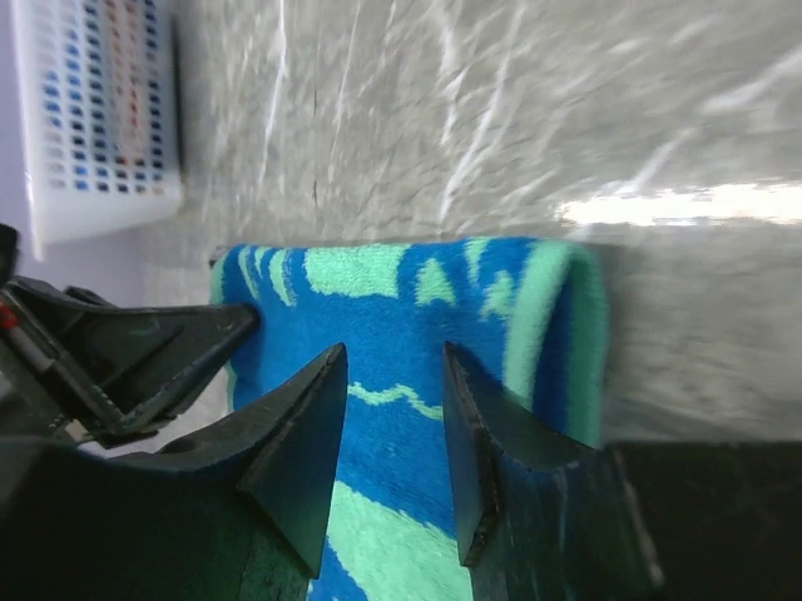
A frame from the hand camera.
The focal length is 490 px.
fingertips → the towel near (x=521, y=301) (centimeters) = 4.8
